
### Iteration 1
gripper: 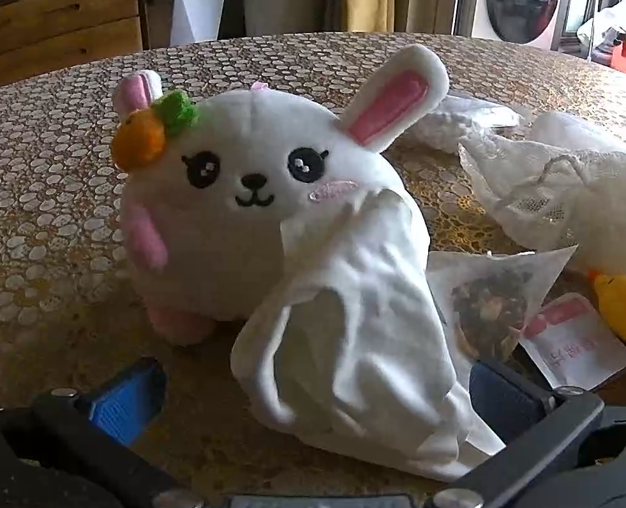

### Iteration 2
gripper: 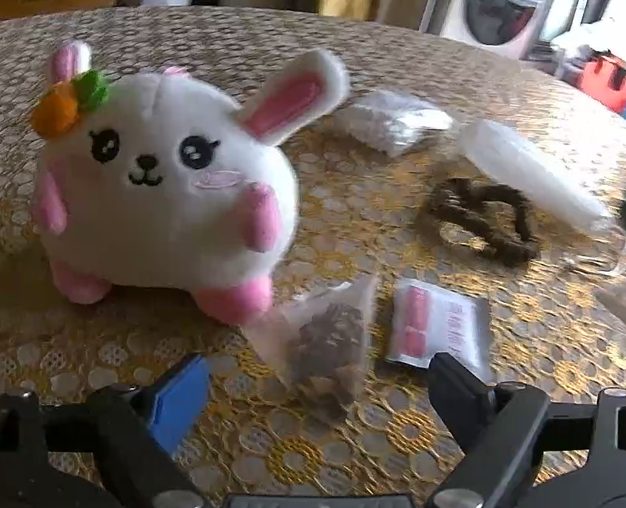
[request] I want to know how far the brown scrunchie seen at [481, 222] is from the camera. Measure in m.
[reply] Approximately 0.262 m
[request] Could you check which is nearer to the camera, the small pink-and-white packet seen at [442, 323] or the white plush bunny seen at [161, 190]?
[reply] The white plush bunny
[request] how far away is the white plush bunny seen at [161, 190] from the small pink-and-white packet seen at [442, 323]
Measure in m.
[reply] Approximately 0.135 m
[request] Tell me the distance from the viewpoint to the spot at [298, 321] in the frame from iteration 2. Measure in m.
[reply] Approximately 0.187 m
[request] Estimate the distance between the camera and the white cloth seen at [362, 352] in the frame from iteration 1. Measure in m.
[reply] Approximately 0.134 m
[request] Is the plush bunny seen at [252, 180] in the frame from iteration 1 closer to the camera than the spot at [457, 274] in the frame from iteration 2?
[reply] Yes
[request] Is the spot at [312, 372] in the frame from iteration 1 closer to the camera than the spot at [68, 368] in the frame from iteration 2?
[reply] Yes
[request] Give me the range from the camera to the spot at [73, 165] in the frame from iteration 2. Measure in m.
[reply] Approximately 0.150 m
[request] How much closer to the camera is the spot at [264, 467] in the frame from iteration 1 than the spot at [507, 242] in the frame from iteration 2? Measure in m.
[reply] 0.112 m
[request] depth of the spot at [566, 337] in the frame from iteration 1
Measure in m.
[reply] Approximately 0.181 m
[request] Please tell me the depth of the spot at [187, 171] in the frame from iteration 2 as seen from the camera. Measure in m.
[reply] Approximately 0.151 m
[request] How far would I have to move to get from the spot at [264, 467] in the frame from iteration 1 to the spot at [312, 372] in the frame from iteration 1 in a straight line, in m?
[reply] Approximately 0.044 m
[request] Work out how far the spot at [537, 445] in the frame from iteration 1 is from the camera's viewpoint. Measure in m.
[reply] Approximately 0.073 m
